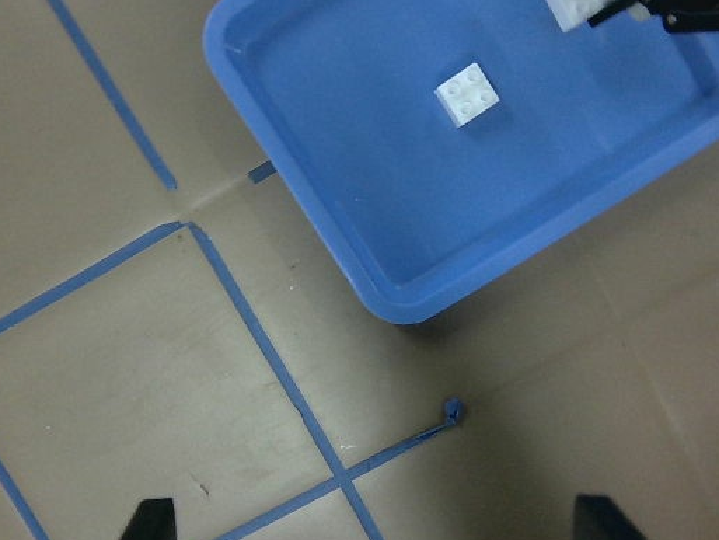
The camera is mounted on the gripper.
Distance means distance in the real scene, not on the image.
I want to know how far the spot at (363, 49) is from the spot at (489, 229). No need to be exact. -> about 16 cm
If I'm looking through this camera, how far away is the spot at (495, 490)? No need to be exact. -> about 52 cm
how far is the spot at (495, 490) from the spot at (35, 234) in real life
No need to be exact. -> about 41 cm
Tell me the distance from the viewpoint to the spot at (363, 509). No need to be exact. -> about 52 cm
